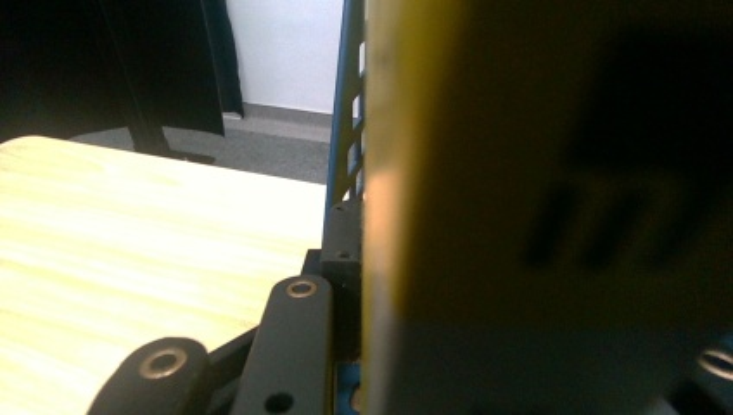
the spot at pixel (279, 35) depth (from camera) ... 164.0 cm
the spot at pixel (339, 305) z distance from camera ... 8.8 cm
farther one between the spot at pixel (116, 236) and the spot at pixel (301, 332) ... the spot at pixel (116, 236)
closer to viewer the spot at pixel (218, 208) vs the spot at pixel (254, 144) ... the spot at pixel (218, 208)
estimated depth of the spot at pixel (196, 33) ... 117.9 cm
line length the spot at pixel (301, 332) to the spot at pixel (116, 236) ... 31.7 cm
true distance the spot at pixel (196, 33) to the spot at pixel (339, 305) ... 133.9 cm
